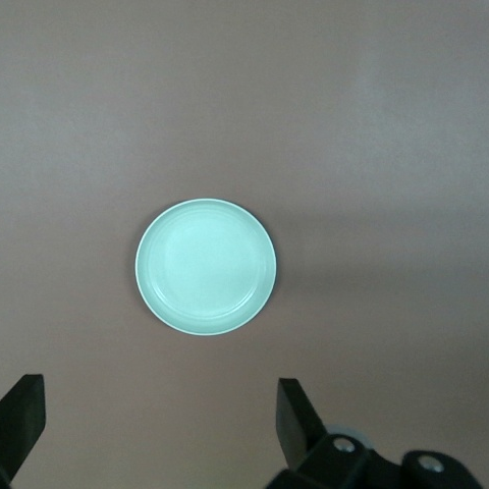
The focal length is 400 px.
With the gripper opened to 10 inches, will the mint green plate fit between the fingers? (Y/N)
Y

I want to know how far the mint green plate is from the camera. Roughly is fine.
Around 23 inches

